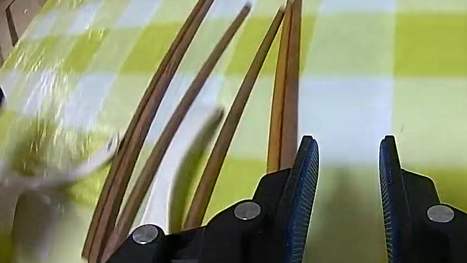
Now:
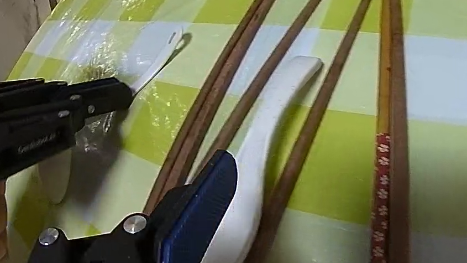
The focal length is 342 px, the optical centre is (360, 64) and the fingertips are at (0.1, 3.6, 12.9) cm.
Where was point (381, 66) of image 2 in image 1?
[274, 111]
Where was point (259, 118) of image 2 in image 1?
[165, 167]
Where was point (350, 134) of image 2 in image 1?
[246, 179]
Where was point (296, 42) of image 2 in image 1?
[203, 90]
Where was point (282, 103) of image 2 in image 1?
[182, 152]
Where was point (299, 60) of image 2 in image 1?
[201, 109]
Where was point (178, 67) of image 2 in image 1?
[108, 118]
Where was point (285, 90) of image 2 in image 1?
[185, 140]
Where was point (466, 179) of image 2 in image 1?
[354, 220]
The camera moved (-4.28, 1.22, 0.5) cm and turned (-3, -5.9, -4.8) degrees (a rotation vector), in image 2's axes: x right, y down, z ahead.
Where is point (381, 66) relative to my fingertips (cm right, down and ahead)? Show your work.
In image 1: (274, 111)
Lens distortion: small
Without the rotation = (274, 111) rotated by (3, 5.9, 4.8) degrees = (308, 86)
Disparity in x = 308 - 381 = -73 px
Pixels from centre = 308 - 360 = -52 px
Depth = (focal length × move right - pixels from centre × move ahead) / disparity = (342 × (-4.28) - (-52) × 0.5) / (-73) = (-1463.76 - (-26)) / (-73) = -1437.76 / (-73) = 19.7 cm
Right of the camera = (x - centre x) × depth / focal length = (381 - 360) × 19.7 / 342 = 1.2 cm
Down from the camera = (y - centre y) × depth / focal length = (66 - 64) × 19.7 / 342 = 0.1 cm
From the fingertips = (right, down, depth) - fingertips = (1.2, 0.1, 19.7) - (0.1, 3.6, 12.9) = (1.1, -3.5, 6.8) cm
Is that point where the fingertips would close? no
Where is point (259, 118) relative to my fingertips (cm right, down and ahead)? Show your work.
In image 1: (165, 167)
Lens distortion: too large to triangulate
Estimated depth ≈ 16.6 cm
Right of the camera ≈ -5.1 cm
Down from the camera ≈ 2.7 cm
From the fingertips = (right, down, depth) - fingertips = (-5.1, 2.7, 16.6) - (0.1, 3.6, 12.9) = (-5.2, -0.9, 3.7) cm
Is that point where the fingertips would close? no
